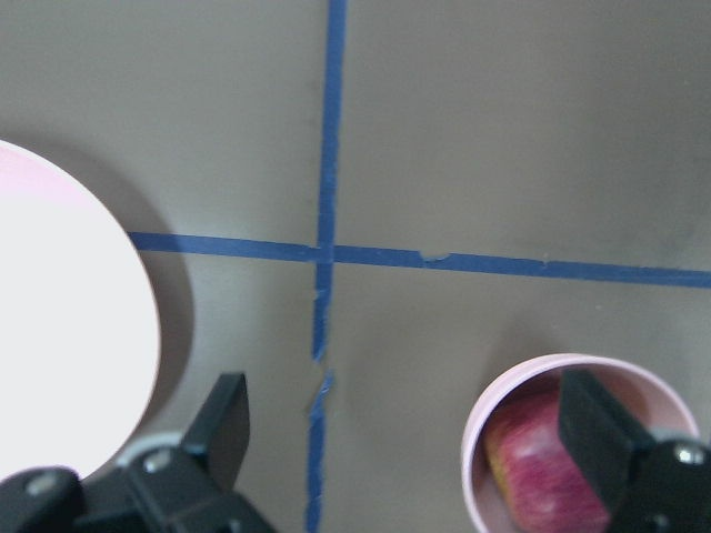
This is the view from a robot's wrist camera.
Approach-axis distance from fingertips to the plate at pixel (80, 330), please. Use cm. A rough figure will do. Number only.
12
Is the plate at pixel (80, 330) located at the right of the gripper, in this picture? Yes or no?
no
